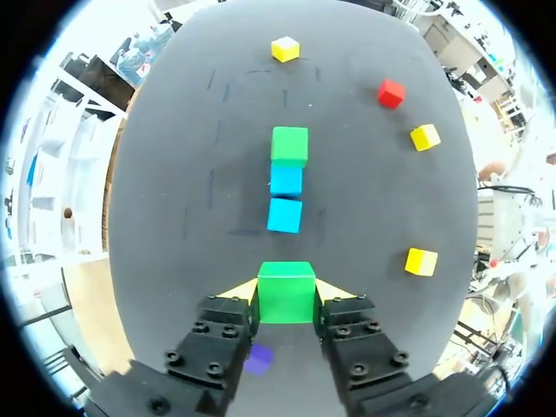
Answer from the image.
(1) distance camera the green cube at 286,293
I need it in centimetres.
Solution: 9.1 centimetres.
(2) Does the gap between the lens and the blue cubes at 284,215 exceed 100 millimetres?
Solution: Yep.
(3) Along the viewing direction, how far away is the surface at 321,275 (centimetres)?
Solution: 20.2 centimetres.
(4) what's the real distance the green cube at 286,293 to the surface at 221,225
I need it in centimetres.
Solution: 13.8 centimetres.
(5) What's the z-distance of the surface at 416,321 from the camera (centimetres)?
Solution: 19.8 centimetres.
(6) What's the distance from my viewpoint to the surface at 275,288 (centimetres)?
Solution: 9.1 centimetres.
